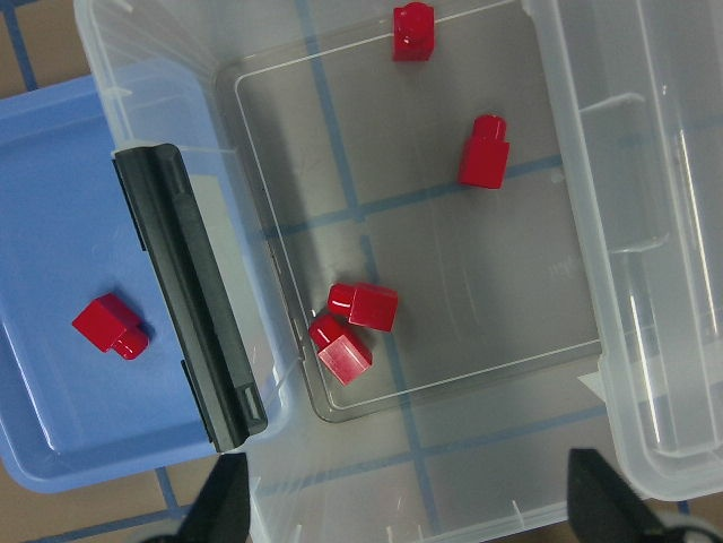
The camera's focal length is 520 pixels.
[request] need distance the point at (200, 58) to the point at (41, 315)
1) 26.8 cm
2) 48.2 cm
[reply] 1
[request] Okay, the point at (200, 58) versus the point at (209, 507): which one's closer to the camera?
1) the point at (209, 507)
2) the point at (200, 58)
[reply] 1
[request] What's the length of the vector from the point at (209, 507) to the point at (87, 335)?
1) 74.2 cm
2) 142.6 cm
3) 38.6 cm
4) 273.9 cm
[reply] 3
